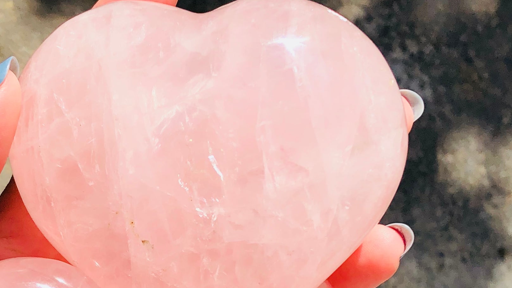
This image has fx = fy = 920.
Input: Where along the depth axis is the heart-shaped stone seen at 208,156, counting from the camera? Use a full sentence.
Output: The heart-shaped stone seen at 208,156 is at a depth of 18.8 centimetres.
